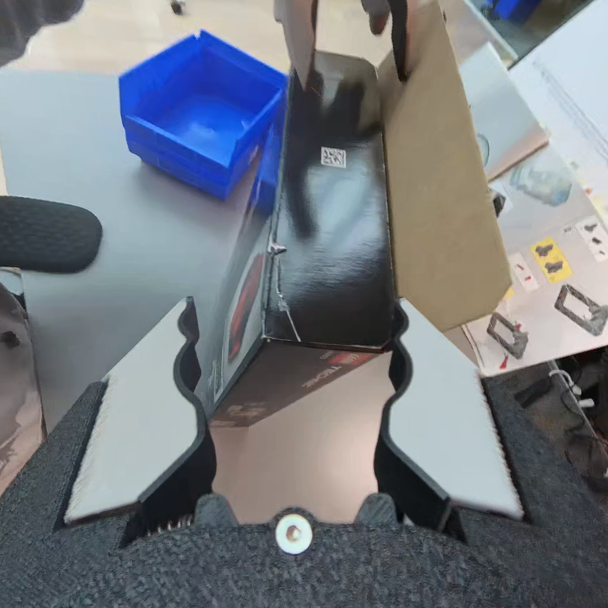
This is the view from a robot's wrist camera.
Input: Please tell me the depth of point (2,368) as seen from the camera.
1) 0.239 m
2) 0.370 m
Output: 2
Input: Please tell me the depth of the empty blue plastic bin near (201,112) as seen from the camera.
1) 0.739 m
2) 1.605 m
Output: 1
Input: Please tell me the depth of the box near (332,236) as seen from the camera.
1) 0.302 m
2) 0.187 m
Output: 2
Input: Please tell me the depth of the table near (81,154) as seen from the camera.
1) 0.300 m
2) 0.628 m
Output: 2
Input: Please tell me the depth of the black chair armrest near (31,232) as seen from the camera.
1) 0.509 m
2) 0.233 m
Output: 1
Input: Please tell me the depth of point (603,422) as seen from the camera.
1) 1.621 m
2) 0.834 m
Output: 1
